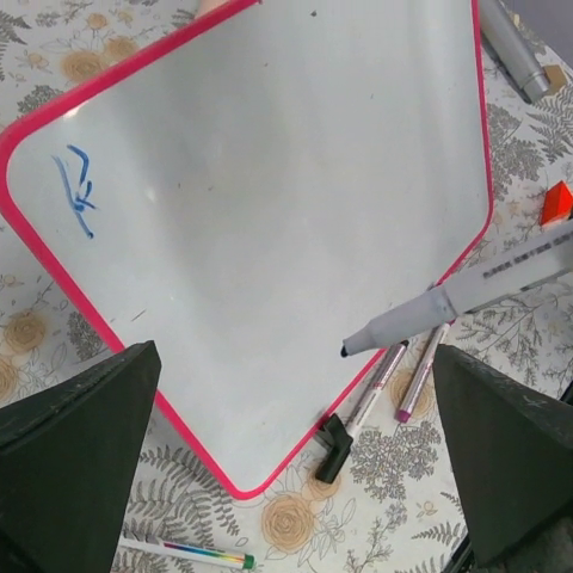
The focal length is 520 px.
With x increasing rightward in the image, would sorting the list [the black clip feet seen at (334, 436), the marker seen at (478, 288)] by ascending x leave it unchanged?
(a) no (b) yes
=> b
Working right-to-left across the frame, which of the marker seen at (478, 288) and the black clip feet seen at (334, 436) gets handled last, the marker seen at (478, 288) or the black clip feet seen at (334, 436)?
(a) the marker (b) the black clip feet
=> b
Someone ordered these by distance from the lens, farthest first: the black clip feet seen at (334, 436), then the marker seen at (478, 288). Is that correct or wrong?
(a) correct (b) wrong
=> a
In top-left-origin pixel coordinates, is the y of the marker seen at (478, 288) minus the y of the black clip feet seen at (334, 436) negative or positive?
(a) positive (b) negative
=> b
